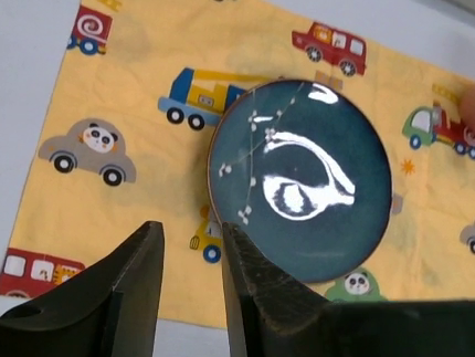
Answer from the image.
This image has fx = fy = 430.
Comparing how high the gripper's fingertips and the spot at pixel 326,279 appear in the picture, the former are higher.
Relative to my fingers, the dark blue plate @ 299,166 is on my right.
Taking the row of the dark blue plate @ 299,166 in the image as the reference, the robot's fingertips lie below it.
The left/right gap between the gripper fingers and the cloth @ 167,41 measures 3.4 cm left.
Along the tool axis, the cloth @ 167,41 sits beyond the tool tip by 31.6 cm.
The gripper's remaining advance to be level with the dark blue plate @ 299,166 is 22.5 cm.
